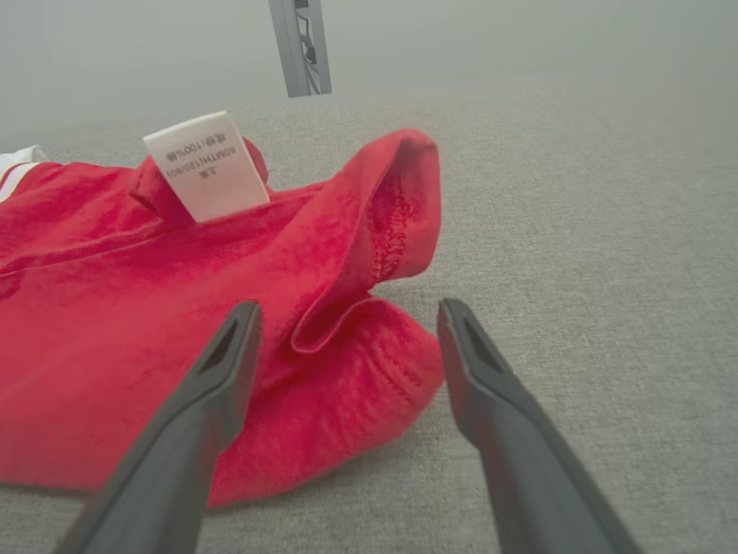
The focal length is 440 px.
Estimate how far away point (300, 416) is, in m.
0.12
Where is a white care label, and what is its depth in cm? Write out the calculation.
Pixel: (205, 165)
Opposite edges: (184, 122), (230, 214)
Span in pixels = √((230 − 184)² + (214 − 122)²) = 103 px
Physical span ≈ 3.0 cm
Distance = focal length × physical span / span in pixels = 440 × 3.0 / 103 = 12.8 cm
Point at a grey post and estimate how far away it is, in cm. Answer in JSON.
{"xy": [286, 9], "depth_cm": 61.7}
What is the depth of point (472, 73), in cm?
65.7
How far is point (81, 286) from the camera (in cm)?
16.0
